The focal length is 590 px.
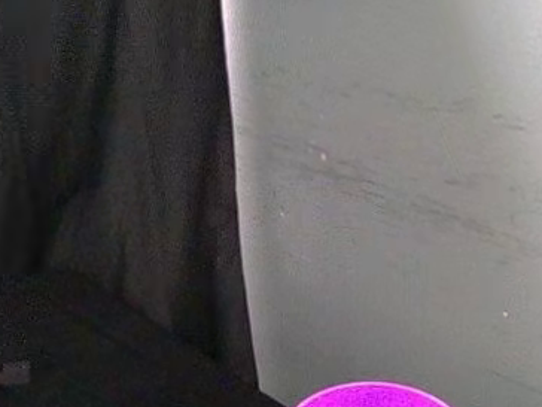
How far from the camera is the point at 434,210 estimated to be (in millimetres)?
767

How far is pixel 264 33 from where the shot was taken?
3.054ft

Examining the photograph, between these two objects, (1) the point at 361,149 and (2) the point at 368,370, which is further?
(2) the point at 368,370

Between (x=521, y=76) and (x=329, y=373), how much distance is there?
0.588 meters

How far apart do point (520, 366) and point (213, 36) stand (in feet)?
2.068

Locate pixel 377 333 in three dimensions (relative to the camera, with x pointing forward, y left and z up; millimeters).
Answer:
(888, -165, -201)

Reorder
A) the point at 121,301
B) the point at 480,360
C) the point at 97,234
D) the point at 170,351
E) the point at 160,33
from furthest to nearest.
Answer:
the point at 97,234 > the point at 160,33 > the point at 121,301 > the point at 480,360 > the point at 170,351

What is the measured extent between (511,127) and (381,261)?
0.917 feet

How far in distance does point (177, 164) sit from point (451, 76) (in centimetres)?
44.9

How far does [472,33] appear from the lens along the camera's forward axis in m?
0.680

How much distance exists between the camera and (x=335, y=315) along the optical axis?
3.104 ft

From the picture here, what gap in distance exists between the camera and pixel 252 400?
2.020 feet

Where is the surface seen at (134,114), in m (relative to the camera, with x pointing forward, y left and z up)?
(0.927, 0.203, 0.133)

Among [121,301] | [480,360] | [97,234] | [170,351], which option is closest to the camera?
[170,351]

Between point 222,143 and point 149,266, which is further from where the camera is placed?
point 149,266

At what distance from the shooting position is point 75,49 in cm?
86.7

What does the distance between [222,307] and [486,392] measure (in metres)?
0.443

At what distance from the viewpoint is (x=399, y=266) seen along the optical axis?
0.827 meters

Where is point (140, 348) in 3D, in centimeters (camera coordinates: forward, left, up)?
(71.5, 15.6, -17.5)

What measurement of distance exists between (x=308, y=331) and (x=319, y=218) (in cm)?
21.6

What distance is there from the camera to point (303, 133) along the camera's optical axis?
91.3 centimetres

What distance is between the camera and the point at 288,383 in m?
1.089
